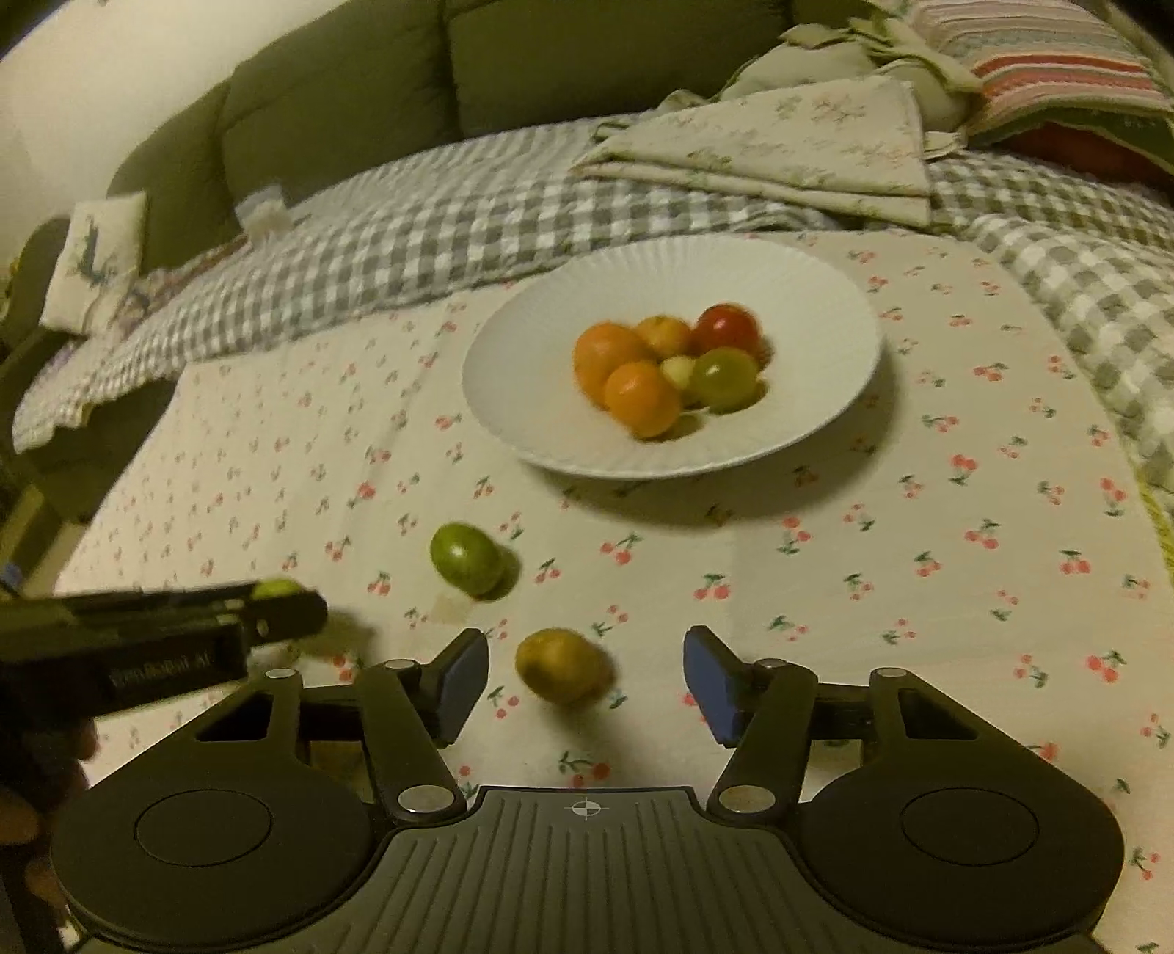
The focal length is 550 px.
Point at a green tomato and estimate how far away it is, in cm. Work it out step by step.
Location: (467, 558)
Opposite edges: (449, 583), (484, 532)
Span in the image = sqrt((484 - 449)**2 + (583 - 532)**2) = 62 px
Physical span ~ 2.6 cm
Distance = focal length * physical span / span in the image = 550 * 2.6 / 62 = 23.1 cm
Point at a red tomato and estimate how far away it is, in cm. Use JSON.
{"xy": [723, 326], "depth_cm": 25.3}
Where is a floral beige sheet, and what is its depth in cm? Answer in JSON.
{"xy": [963, 531], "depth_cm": 18.3}
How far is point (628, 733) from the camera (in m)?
0.174
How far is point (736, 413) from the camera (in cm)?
24.1
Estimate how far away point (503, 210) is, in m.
0.421
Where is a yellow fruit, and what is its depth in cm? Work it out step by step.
Location: (560, 667)
Opposite edges: (540, 697), (583, 636)
Span in the image = sqrt((583 - 540)**2 + (697 - 636)**2) = 75 px
Physical span ~ 2.6 cm
Distance = focal length * physical span / span in the image = 550 * 2.6 / 75 = 19.1 cm
